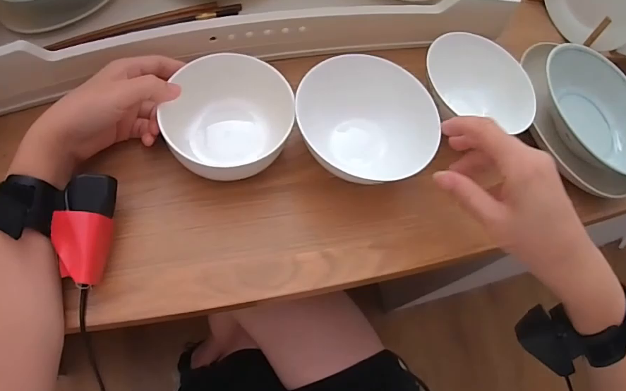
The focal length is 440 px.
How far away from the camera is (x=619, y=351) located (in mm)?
242

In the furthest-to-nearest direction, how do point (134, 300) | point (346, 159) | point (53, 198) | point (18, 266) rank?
point (346, 159), point (134, 300), point (53, 198), point (18, 266)

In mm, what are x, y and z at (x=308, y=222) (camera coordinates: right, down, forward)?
(-4, 21, 342)

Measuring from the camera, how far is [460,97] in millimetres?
395

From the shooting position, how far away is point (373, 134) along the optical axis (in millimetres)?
353

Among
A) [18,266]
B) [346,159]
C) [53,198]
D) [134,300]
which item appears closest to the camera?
[18,266]

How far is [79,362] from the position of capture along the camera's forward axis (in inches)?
38.95

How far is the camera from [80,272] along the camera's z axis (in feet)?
0.85

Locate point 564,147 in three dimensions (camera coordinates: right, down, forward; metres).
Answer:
(0.263, -0.051, 0.400)

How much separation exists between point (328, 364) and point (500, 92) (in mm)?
366

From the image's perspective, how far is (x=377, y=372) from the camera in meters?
0.91

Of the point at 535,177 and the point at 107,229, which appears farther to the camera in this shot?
the point at 107,229

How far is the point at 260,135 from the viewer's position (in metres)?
0.35

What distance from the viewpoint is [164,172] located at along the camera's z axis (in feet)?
1.10

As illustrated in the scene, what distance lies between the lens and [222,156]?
0.33 metres

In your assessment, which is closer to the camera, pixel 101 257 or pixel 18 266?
pixel 18 266

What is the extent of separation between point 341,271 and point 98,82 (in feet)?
0.76

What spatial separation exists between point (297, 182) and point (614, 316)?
26.3 cm

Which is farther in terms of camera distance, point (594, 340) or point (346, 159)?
point (346, 159)

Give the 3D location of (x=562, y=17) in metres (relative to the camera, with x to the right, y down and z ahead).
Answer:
(0.348, -0.246, 0.494)

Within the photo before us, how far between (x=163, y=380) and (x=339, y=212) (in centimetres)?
88.4

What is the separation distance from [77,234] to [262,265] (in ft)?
0.45

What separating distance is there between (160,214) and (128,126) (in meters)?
0.08
